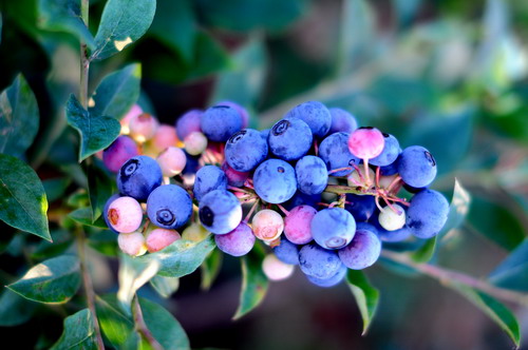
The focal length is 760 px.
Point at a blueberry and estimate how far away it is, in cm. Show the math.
Location: (427, 213)
Endpoints: (418, 237), (435, 191)
Apparent size = sqrt((435 - 418)^2 + (237 - 191)^2) = 49 px
Actual size: about 1.5 cm
Depth = focal length * actual size / apparent size = 760 * 1.5 / 49 = 23.3 cm
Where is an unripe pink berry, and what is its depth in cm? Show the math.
Location: (125, 214)
Endpoints: (116, 199), (133, 231)
Apparent size = sqrt((133 - 116)^2 + (231 - 199)^2) = 36 px
Actual size: about 1.1 cm
Depth = focal length * actual size / apparent size = 760 * 1.1 / 36 = 23.2 cm
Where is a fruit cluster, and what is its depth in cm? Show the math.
Location: (277, 183)
Endpoints: (106, 164), (448, 206)
Apparent size = sqrt((448 - 106)^2 + (206 - 164)^2) = 345 px
Actual size: about 10.5 cm
Depth = focal length * actual size / apparent size = 760 * 10.5 / 345 = 23.1 cm
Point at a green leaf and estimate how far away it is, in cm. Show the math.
Location: (181, 256)
Endpoints: (136, 259), (214, 246)
Apparent size = sqrt((214 - 136)^2 + (259 - 246)^2) = 79 px
Actual size: about 2.3 cm
Depth = focal length * actual size / apparent size = 760 * 2.3 / 79 = 22.1 cm
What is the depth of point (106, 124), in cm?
23.0
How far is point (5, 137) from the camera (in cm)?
26.1
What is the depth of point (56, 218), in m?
0.284
